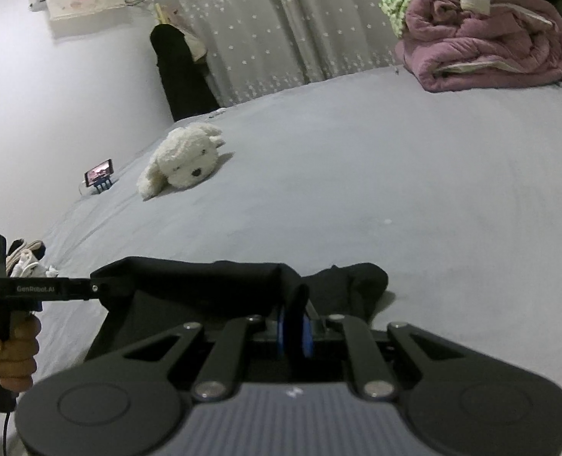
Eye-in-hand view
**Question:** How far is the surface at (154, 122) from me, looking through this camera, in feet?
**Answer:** 7.1 feet

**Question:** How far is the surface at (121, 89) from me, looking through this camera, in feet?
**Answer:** 6.1 feet

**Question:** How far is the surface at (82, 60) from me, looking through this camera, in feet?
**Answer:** 5.0 feet

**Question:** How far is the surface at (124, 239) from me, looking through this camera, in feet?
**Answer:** 1.6 feet

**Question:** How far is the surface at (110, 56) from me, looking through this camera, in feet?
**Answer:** 5.7 feet

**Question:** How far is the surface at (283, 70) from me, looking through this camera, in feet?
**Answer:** 7.1 feet

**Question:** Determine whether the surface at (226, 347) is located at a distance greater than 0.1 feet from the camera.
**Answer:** Yes

